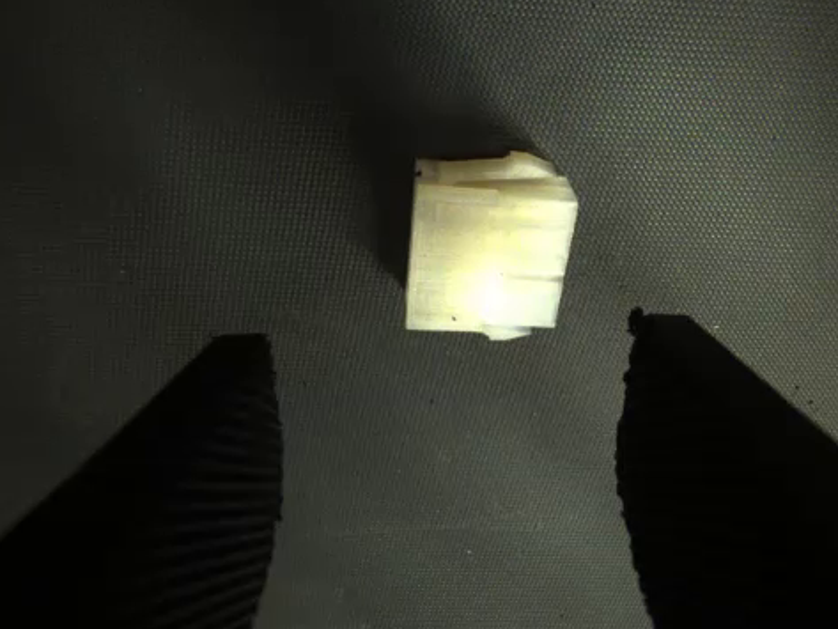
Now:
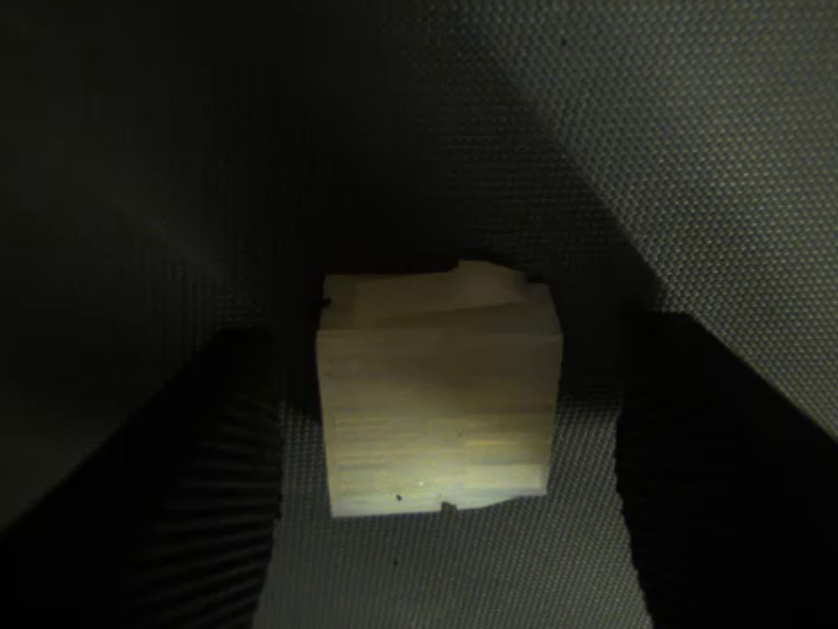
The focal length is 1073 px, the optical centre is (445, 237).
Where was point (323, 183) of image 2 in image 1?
[414, 86]
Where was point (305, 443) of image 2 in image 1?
[376, 302]
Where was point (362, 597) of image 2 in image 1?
[405, 444]
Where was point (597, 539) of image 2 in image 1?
[596, 406]
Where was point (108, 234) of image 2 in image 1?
[251, 115]
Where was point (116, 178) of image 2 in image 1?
[262, 70]
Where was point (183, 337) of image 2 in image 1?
[295, 204]
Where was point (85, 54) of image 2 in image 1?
out of view
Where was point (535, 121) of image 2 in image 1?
[575, 48]
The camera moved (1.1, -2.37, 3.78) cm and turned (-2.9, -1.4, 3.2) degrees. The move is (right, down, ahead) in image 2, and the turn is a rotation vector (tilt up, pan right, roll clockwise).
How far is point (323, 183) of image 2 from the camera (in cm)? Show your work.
Match in image 1: (414, 86)
Lens distortion: small
With the camera's turn undone = (414, 86) rotated by (2.9, 1.4, -3.2) degrees = (430, 32)
Shift in y = 32 − 183 = -151 px
Pixels from centre = 32 − 237 = -205 px
Depth = (focal length × move down − pixels from centre × move ahead) ÷ shift = (1073 × (-2.37) − (-205) × 3.78) ÷ (-151) = (-2543.01 − (-774.9)) ÷ (-151) = -1768.11 ÷ (-151) = 11.7 cm
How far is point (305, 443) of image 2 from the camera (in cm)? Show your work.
Match in image 1: (376, 302)
Lens distortion: small
With the camera's turn undone = (376, 302) rotated by (2.9, 1.4, -3.2) degrees = (405, 251)
Shift in y = 251 − 443 = -192 px
Pixels from centre = 251 − 237 = 14 px
Depth = (focal length × move down − pixels from centre × move ahead) ÷ shift = (1073 × (-2.37) − 14 × 3.78) ÷ (-192) = (-2543.01 − 52.92) ÷ (-192) = -2595.93 ÷ (-192) = 13.5 cm
